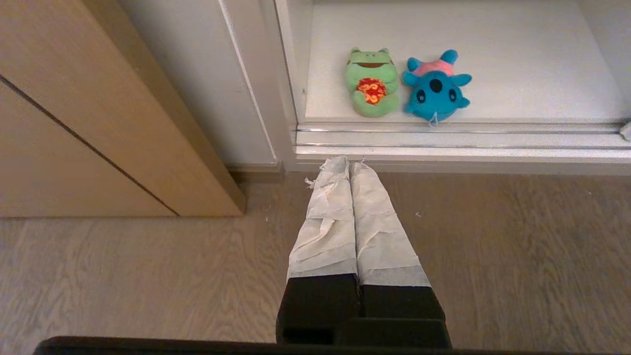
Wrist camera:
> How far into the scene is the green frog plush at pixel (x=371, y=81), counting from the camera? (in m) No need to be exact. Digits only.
0.75
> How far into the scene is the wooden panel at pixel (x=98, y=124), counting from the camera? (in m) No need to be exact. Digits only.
0.42
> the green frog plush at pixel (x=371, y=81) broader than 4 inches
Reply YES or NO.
YES
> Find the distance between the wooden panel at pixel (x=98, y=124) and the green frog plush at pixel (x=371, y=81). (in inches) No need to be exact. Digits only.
22
